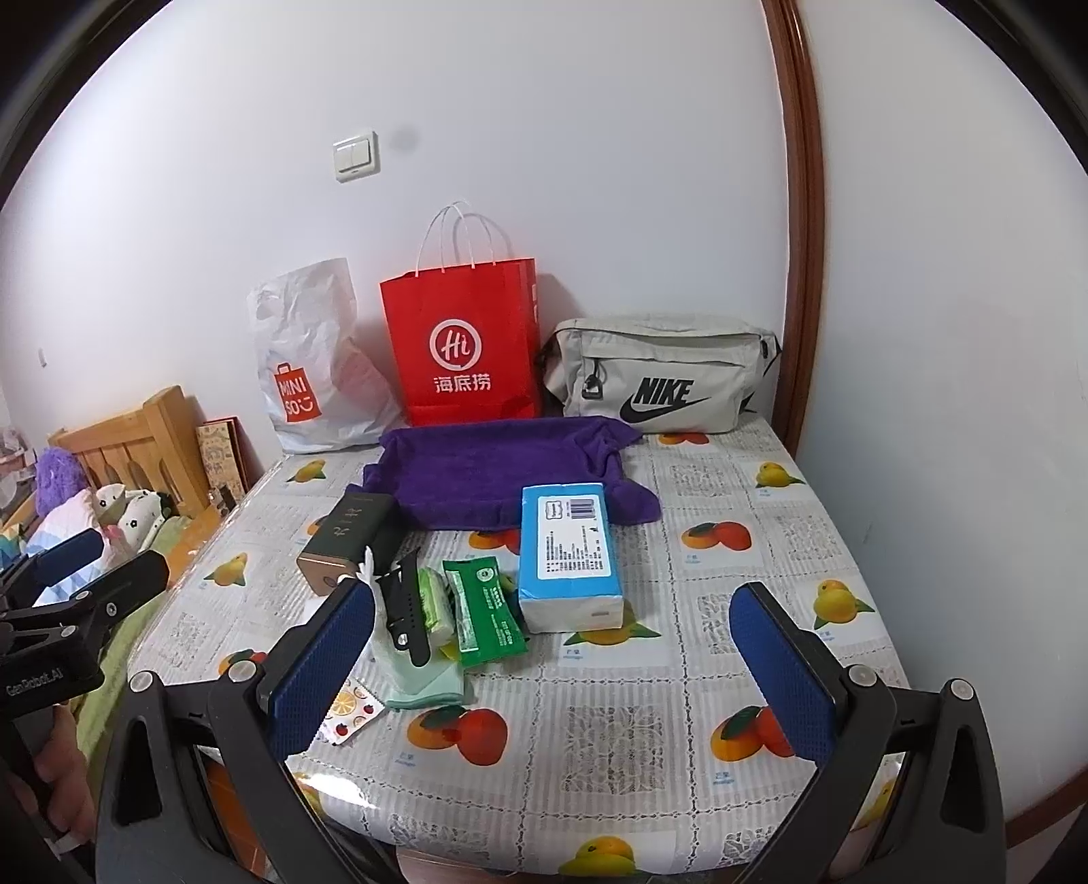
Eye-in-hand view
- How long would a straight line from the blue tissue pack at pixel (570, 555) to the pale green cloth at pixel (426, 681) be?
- About 6.9 inches.
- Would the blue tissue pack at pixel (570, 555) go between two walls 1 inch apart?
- No.
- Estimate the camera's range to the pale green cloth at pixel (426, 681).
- About 12.5 inches.
